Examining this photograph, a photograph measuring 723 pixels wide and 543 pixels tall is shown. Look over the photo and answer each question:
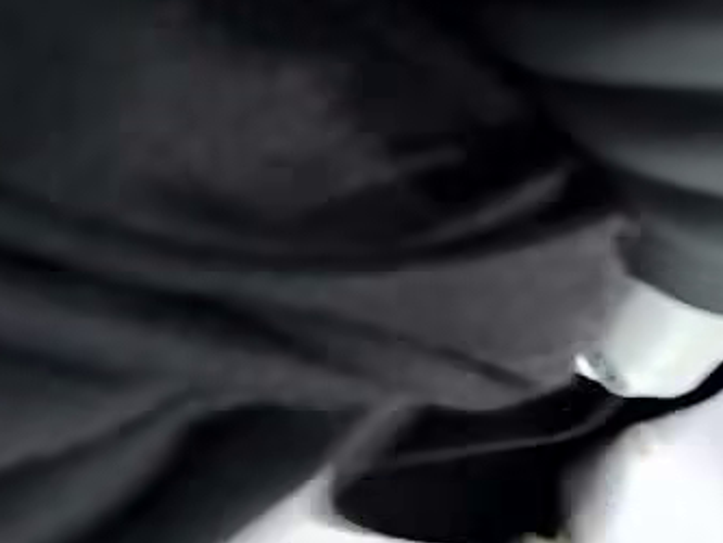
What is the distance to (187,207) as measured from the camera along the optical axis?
72mm

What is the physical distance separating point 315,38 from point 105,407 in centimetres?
5.0

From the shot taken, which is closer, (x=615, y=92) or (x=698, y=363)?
(x=615, y=92)

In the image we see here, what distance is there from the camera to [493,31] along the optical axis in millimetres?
80

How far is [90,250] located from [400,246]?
36mm

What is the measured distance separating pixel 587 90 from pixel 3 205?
6.8 cm

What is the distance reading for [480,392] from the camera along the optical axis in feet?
0.33

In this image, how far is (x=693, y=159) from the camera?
82 millimetres

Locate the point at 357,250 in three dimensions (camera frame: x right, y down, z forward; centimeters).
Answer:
(-0.1, -0.3, 7.9)

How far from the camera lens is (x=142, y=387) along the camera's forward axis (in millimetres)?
76

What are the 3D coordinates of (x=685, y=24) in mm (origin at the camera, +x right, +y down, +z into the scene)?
(34, -26, 70)

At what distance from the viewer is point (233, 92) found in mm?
73

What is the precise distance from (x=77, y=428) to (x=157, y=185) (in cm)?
3.0

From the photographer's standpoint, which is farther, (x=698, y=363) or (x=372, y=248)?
(x=698, y=363)

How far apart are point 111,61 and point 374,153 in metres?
0.03

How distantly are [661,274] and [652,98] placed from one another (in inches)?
1.46

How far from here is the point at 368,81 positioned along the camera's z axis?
0.08 m

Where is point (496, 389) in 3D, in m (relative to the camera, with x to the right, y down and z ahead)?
(0.021, 0.018, 0.102)

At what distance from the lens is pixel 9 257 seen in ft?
0.22

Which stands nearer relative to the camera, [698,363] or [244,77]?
[244,77]

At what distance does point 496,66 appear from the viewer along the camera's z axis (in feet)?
0.28
